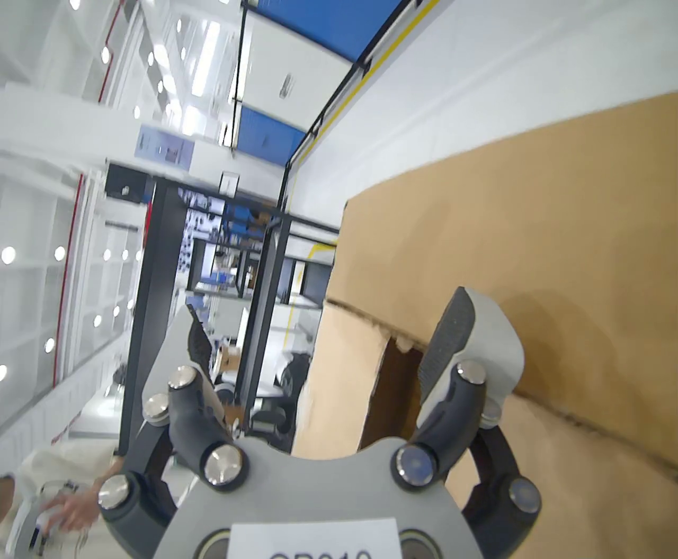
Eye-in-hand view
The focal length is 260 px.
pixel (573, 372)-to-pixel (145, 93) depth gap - 3746 mm
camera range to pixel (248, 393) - 789 mm
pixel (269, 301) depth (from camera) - 778 mm
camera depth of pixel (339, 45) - 1906 mm
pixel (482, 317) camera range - 81 mm
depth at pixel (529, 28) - 795 mm
